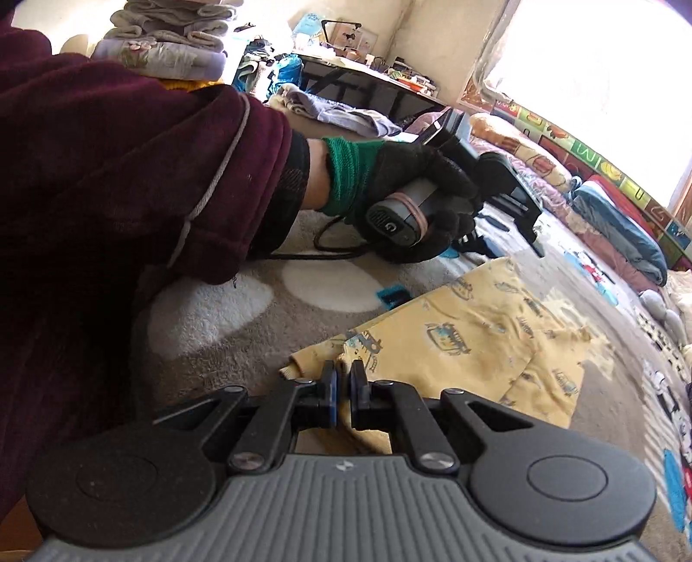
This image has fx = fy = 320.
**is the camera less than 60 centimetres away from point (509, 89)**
no

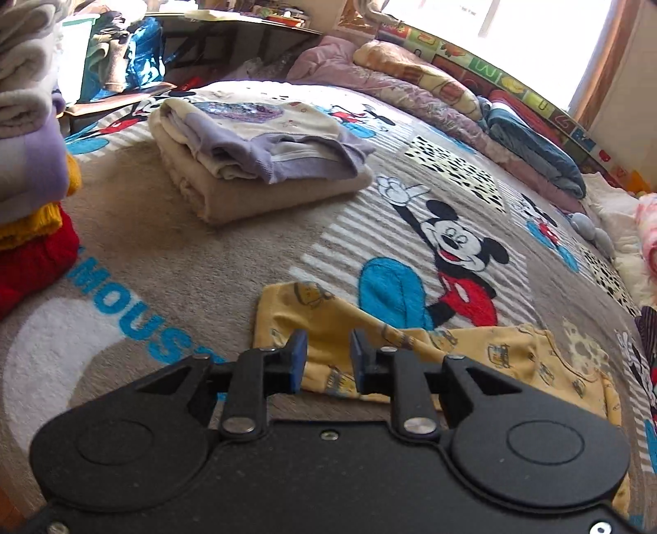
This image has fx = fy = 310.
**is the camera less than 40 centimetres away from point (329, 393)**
yes

